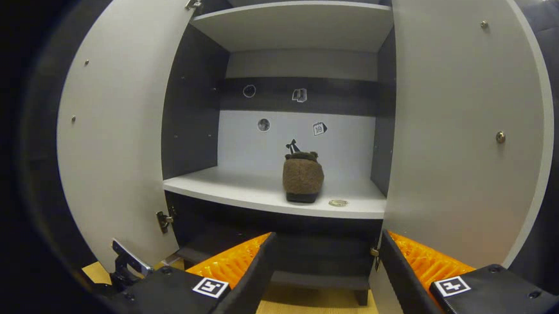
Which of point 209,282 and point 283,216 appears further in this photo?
point 283,216

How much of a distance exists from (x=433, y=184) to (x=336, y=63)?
20.40 inches

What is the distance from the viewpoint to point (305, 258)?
1.441ft

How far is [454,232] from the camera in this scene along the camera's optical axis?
0.375 feet

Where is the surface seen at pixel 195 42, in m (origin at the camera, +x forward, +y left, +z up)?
(0.435, 0.249, 0.331)

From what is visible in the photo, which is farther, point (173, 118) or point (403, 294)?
point (173, 118)

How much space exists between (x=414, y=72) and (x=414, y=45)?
4.8cm

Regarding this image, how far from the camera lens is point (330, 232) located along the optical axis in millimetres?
561

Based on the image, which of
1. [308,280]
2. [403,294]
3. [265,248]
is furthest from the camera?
[308,280]

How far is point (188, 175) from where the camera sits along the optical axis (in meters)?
0.52

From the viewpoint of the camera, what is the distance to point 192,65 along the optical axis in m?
0.46

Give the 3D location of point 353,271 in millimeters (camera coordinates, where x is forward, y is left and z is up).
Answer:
(365, -142, -291)

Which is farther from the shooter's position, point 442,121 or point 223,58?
point 223,58

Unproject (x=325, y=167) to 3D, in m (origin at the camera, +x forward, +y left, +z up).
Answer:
(0.601, -0.136, -0.035)

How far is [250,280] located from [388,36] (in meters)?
0.57

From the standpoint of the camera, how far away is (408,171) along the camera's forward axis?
0.772 ft

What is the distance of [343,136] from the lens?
0.57 m

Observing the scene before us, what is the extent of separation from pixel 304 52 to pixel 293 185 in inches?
18.44

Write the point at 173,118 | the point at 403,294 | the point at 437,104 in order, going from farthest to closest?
the point at 173,118 > the point at 437,104 > the point at 403,294

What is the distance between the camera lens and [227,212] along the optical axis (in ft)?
2.20

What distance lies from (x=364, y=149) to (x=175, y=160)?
524 mm

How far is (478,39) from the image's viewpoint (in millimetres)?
73

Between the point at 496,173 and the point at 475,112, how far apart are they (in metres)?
0.06
